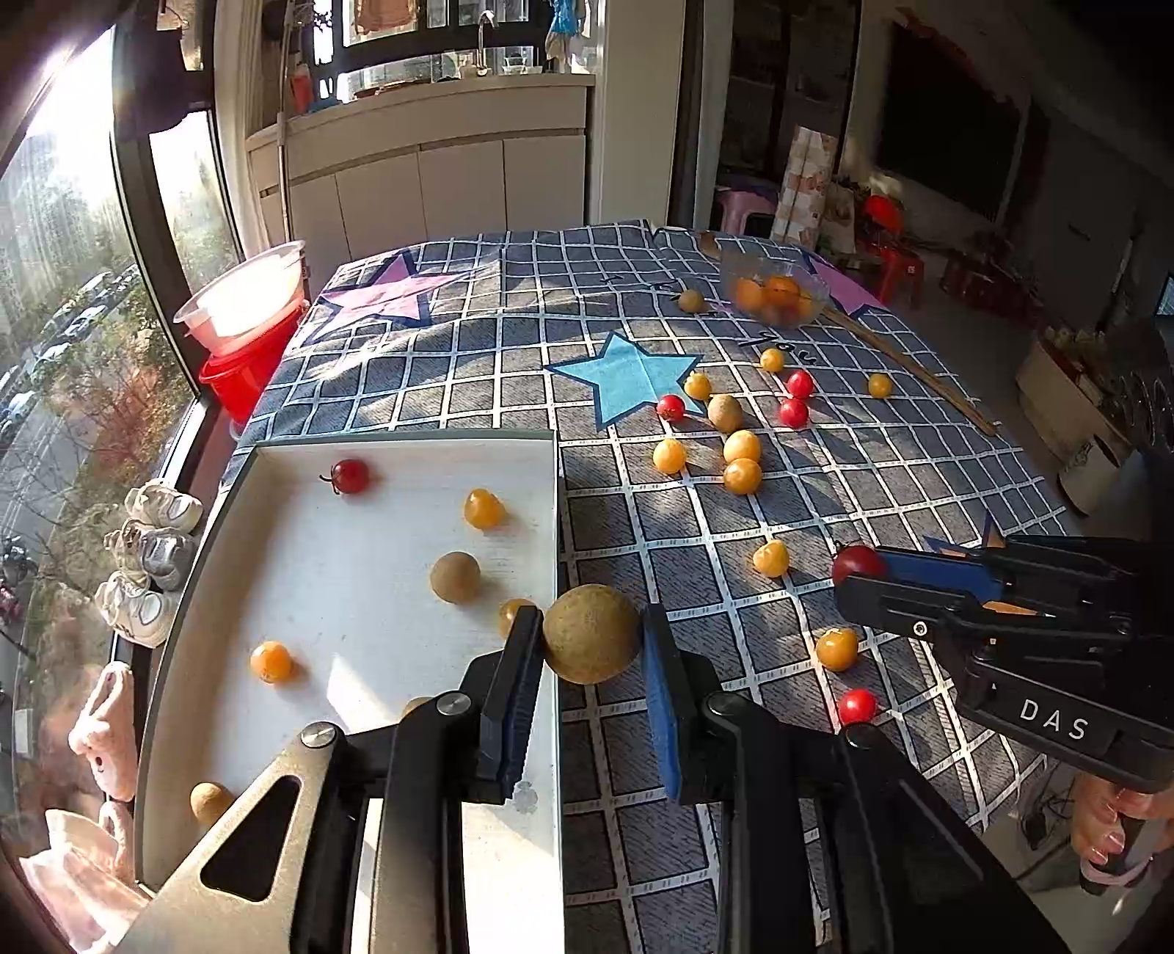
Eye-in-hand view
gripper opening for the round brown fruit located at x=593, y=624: 0.023 meters.
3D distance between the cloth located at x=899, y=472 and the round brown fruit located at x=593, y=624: 0.312 meters.
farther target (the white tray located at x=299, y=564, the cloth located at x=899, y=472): The cloth.
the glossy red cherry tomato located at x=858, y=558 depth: 0.146 meters.
